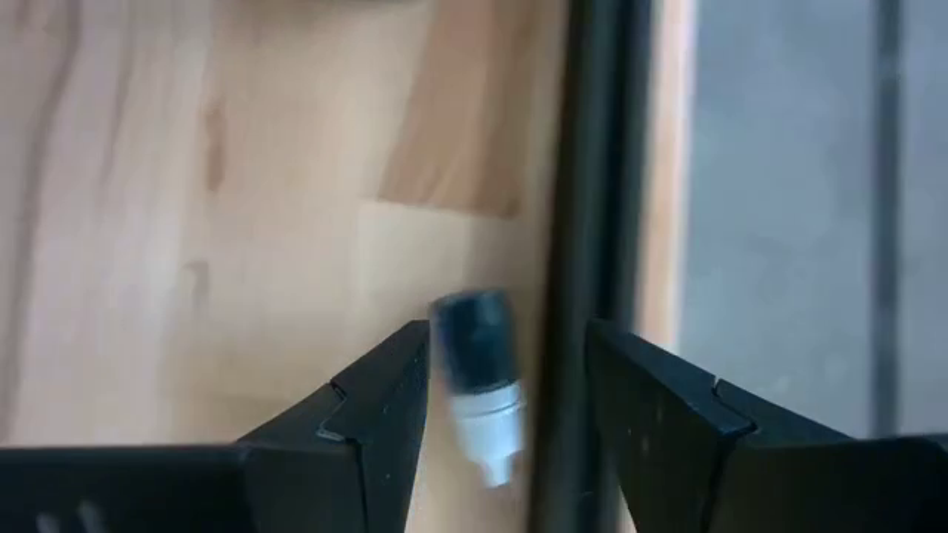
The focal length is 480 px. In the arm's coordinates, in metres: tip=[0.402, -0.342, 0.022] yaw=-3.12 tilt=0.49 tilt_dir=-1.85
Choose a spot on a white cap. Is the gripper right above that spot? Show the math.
White cap: at (489, 425)
Where the gripper would land: (506, 346)
Gap right in the image ≈ -0.004 m
Gap up in the image ≈ -0.020 m
Image right, in the arm's axes = (cos(yaw), sin(yaw)) = (cos(-3.12), sin(-3.12)) = (-1.000, -0.022)
Image up, in the arm's axes = (-sin(yaw), cos(yaw)) = (0.022, -1.000)
Move = gap right × image right + gap up × image up = -0.004 × (-1.000, -0.022) + (-0.020) × (0.022, -1.000) = (0.004, 0.020) m
New position = tip + move = (0.402, -0.342) + (0.004, 0.020) = (0.406, -0.322) m
Length of the move = √(0.004² + 0.020²) = 0.02040 m
Lined up (within 0.02 m)? 0.02040 ≥ 0.02, so no
